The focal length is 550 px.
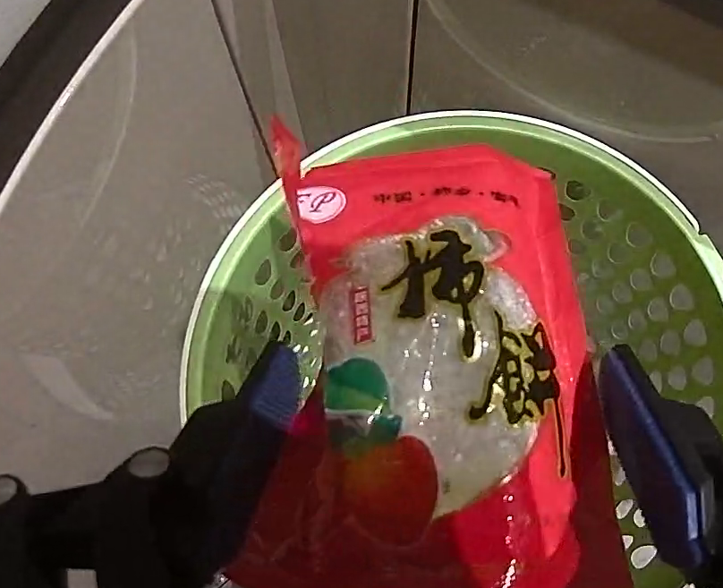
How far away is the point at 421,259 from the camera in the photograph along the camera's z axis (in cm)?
11.5

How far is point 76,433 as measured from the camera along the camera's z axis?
23.5 centimetres

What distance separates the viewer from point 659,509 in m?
0.073

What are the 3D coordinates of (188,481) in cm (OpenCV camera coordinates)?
(-2.6, 2.8, 7.6)

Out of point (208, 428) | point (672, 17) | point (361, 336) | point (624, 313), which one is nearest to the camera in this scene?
point (208, 428)

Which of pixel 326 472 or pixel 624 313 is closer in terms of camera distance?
pixel 326 472

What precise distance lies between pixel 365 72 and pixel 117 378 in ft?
0.680

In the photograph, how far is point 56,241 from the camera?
7.15 inches

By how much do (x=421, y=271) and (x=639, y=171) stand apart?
0.185 metres

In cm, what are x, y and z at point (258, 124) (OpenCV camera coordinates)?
(-6.4, -9.8, 31.5)

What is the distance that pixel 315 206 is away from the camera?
132mm

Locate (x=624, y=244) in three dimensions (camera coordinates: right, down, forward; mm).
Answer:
(144, -25, 279)

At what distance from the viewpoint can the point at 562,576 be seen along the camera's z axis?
0.092 m

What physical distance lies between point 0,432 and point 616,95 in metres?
0.299

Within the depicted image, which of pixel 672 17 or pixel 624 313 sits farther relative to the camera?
pixel 624 313

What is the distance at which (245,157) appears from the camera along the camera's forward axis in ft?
1.027

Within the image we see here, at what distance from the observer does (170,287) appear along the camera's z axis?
285mm

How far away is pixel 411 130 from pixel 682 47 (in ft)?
0.431

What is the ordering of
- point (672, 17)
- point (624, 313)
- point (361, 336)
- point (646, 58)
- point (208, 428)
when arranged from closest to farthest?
1. point (208, 428)
2. point (361, 336)
3. point (672, 17)
4. point (646, 58)
5. point (624, 313)

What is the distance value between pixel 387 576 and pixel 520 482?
31 millimetres

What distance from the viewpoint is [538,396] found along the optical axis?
0.102 metres

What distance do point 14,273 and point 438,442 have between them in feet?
0.505

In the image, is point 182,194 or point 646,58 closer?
point 646,58
